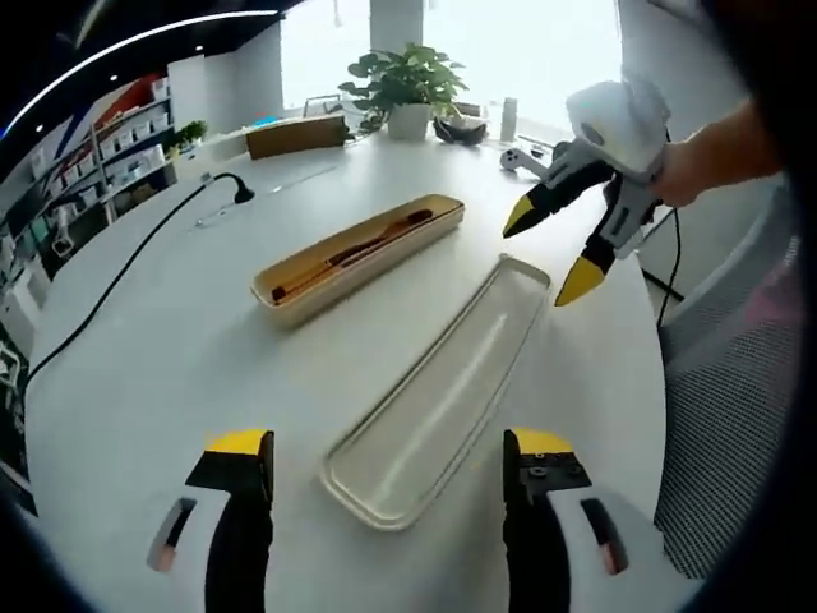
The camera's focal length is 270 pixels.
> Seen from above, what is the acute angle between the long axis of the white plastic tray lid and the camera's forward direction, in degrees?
34
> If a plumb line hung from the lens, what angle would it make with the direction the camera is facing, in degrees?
46
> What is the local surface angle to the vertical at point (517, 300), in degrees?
90
